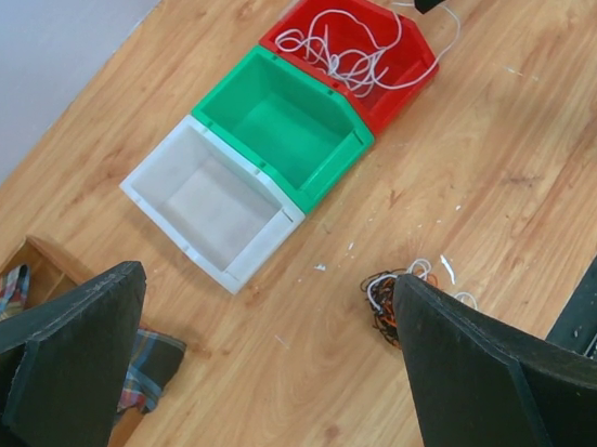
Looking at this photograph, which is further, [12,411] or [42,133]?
[42,133]

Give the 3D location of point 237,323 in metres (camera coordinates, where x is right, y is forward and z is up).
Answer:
(-0.070, 0.534, -0.114)

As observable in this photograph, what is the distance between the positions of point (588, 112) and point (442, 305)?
539 millimetres

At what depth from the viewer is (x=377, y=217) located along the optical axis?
0.55 metres

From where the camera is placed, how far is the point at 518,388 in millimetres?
76

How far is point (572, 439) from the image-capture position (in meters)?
0.06

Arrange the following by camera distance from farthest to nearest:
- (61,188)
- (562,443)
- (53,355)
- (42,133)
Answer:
(42,133) → (61,188) → (53,355) → (562,443)

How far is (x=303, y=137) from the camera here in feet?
1.96

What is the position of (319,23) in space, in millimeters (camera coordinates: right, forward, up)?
(26, 600, 258)

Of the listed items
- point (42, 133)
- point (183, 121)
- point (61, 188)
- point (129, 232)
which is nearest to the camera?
point (183, 121)

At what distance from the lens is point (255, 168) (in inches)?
20.02

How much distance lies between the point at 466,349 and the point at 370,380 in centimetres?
41.8

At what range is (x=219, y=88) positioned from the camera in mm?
551

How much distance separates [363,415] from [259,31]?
528 millimetres

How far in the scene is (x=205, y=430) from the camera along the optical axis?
50.0 centimetres

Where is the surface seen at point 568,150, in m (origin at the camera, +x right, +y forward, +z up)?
(0.296, 0.530, 0.080)

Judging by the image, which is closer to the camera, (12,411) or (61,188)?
(12,411)

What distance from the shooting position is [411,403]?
473mm

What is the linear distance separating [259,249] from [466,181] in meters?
0.25

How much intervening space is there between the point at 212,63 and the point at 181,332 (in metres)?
0.39

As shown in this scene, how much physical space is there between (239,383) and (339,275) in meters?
0.16

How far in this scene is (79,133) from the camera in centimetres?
67.7

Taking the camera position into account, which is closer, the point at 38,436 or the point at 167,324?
the point at 38,436
